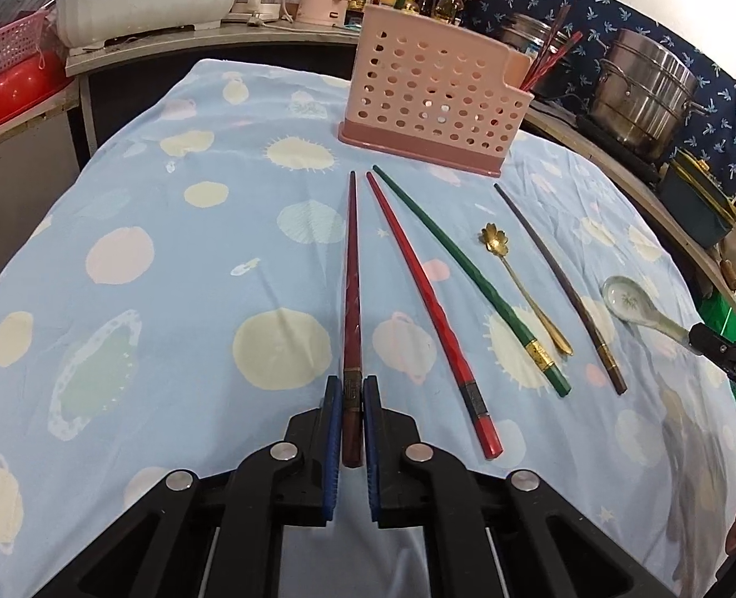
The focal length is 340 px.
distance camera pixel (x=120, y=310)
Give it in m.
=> 0.141
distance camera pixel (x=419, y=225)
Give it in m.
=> 0.249
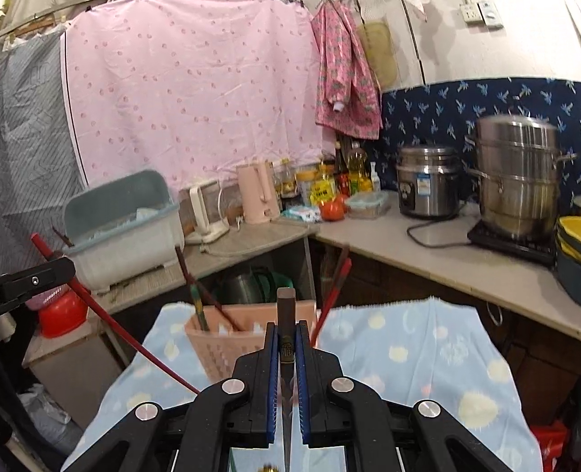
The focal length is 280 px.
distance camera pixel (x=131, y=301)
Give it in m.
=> 0.665
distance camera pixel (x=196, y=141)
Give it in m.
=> 1.042
